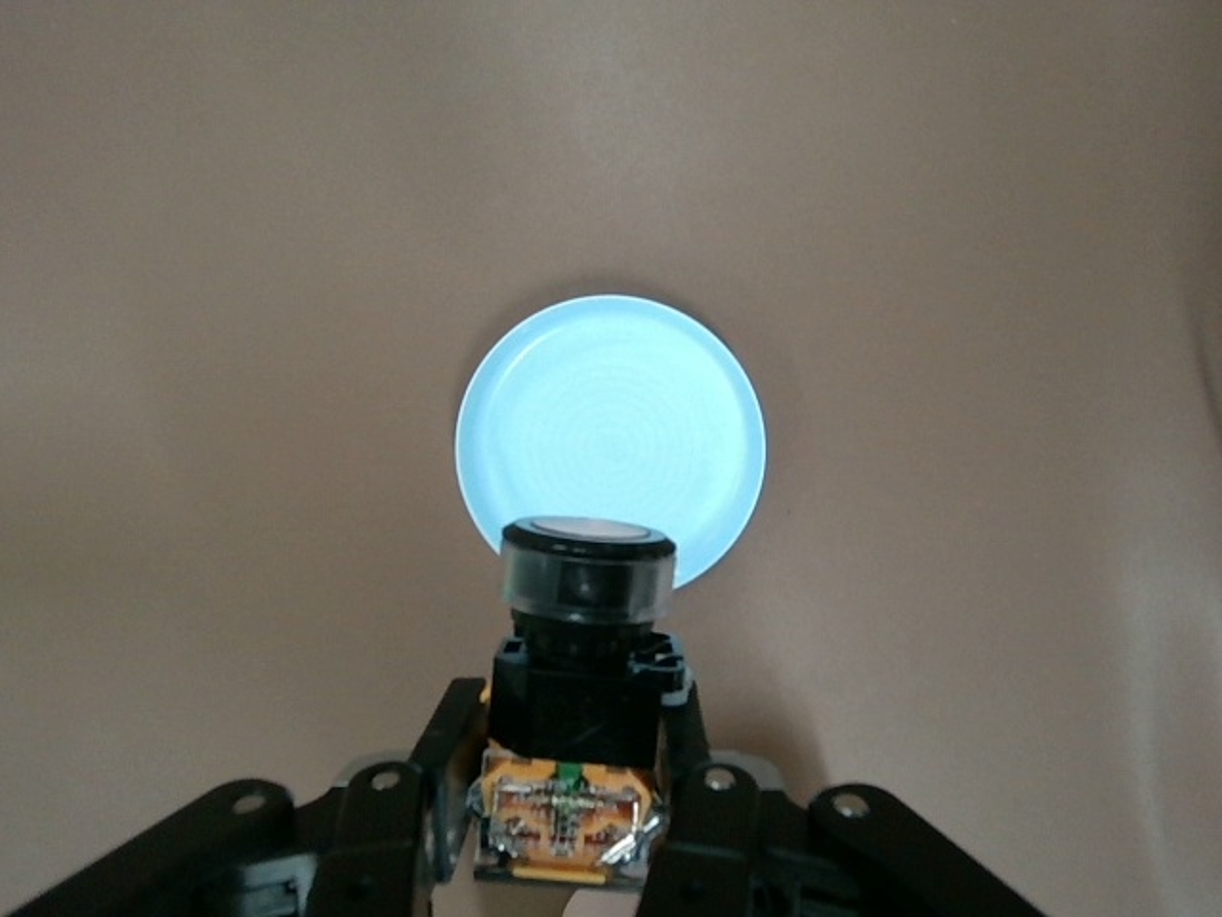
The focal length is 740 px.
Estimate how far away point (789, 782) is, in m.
0.50
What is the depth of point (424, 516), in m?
0.47
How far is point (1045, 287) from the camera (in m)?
0.43
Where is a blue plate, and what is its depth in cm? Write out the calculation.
Position in the image: (608, 409)
Edge pixels: (463, 403), (765, 463)
Apparent size = √((765 - 463)² + (463 - 403)²) = 308 px
Physical size ≈ 18.4 cm
Depth = focal length · physical size / apparent size = 740 · 18.4 / 308 = 44.2 cm
